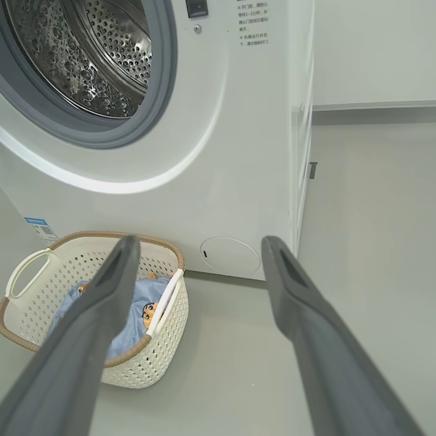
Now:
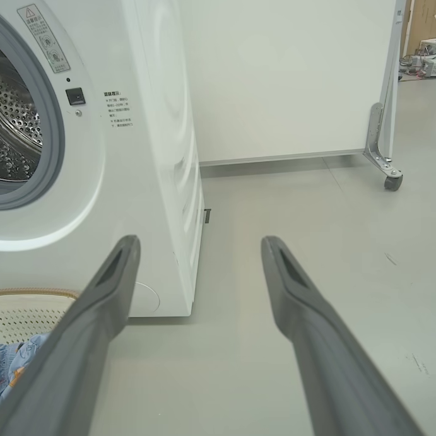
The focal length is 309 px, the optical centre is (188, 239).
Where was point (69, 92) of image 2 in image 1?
[188, 0]
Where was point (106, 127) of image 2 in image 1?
[232, 47]
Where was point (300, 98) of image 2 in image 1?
out of view
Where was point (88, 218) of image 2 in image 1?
[193, 164]
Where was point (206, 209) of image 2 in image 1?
[312, 162]
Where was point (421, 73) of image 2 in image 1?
out of view
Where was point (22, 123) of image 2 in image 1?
[120, 56]
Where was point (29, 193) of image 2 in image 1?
[131, 132]
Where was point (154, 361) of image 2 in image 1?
[245, 326]
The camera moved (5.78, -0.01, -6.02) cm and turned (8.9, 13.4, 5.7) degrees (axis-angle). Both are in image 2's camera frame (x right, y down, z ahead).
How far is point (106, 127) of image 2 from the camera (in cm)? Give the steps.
In image 1: (232, 47)
Lens distortion: small
Without the rotation = (232, 47) rotated by (-8.9, -13.4, -5.7) degrees = (143, 108)
Shift in x = 143 - 106 = 37 px
Pixels from centre = 143 - 188 = -45 px
Depth = (focal length * move right - pixels from centre * move ahead) / shift = (309 * 5.78 - (-45) * (-6.02)) / 37 = (1786.02 - 270.9) / 37 = 1515.12 / 37 = 40.9 cm
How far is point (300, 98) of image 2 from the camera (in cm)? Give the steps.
In image 1: out of view, so can't triangulate
Estimated depth: about 94.7 cm
